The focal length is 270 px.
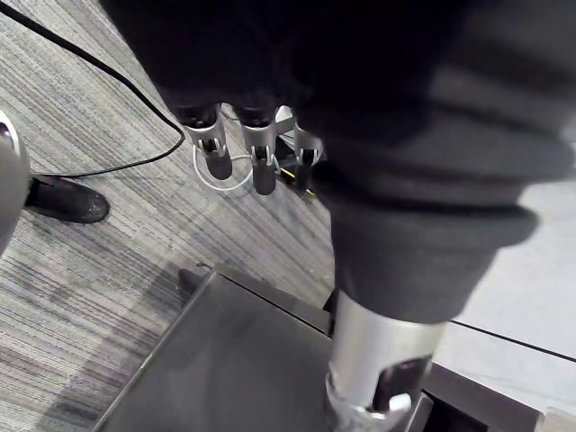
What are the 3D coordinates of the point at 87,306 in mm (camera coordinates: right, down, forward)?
(-402, 157, 523)

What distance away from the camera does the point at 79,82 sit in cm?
51.3

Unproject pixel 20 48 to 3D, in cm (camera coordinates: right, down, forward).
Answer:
(-49.0, -31.3, 46.7)

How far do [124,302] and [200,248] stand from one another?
182mm

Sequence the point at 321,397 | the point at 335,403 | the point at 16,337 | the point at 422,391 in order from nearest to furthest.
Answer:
1. the point at 335,403
2. the point at 422,391
3. the point at 321,397
4. the point at 16,337

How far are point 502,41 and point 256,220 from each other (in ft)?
2.19

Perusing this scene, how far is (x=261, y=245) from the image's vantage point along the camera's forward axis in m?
0.71

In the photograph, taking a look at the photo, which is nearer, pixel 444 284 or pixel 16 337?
pixel 444 284

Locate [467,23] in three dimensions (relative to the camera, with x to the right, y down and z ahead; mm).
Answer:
(25, -29, 39)

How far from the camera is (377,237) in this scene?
0.196ft

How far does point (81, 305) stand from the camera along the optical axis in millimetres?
518

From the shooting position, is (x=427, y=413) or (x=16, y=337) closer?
(x=427, y=413)

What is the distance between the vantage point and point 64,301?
19.82 inches

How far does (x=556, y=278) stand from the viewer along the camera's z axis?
513 mm

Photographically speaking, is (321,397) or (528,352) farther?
(528,352)

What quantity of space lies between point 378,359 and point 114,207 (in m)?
0.61

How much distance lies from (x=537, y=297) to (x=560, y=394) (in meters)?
0.17

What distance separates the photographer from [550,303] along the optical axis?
49.6 cm

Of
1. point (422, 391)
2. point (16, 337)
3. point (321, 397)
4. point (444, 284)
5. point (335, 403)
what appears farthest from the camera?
point (16, 337)

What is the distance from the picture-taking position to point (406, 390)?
7.8 centimetres

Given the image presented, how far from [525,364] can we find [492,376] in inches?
2.20

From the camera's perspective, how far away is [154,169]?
1.872ft
